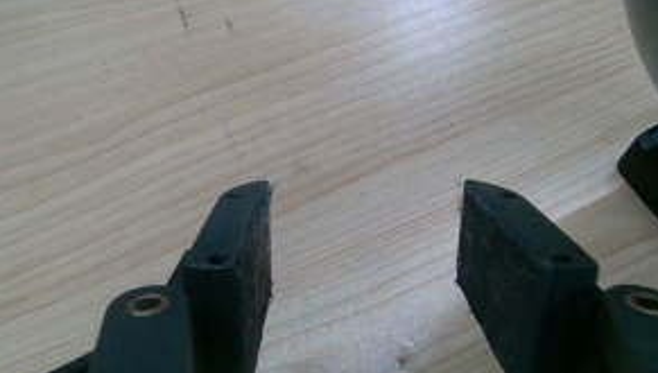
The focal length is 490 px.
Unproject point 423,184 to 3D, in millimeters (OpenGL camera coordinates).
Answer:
(36, 1, -186)

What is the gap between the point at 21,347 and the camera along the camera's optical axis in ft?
0.51

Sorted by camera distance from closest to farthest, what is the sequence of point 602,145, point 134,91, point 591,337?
1. point 591,337
2. point 602,145
3. point 134,91

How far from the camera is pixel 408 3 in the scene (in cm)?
25.3

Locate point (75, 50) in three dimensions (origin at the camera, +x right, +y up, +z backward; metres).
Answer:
(-0.129, 0.069, -0.246)

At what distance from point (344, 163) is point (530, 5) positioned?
0.441 feet

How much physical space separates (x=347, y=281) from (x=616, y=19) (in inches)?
7.31

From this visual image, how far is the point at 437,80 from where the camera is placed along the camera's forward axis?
218 mm

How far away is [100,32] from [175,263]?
0.15m

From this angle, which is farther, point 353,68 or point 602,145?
point 353,68

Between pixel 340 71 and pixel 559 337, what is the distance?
0.559ft

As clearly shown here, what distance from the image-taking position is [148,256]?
0.569 ft

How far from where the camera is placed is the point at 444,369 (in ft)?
0.48

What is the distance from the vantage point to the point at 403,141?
0.653ft

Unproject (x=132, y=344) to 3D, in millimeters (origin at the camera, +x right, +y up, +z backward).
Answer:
(-25, -20, -60)

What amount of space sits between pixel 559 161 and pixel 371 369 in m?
0.11

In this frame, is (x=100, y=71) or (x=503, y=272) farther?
(x=100, y=71)

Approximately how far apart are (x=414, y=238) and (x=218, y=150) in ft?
0.29

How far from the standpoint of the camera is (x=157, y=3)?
0.871ft

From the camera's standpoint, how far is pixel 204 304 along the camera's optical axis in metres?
0.07

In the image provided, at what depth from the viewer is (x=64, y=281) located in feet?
0.56

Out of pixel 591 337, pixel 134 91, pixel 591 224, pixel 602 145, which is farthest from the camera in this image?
pixel 134 91

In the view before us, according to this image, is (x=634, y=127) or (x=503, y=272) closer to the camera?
(x=503, y=272)
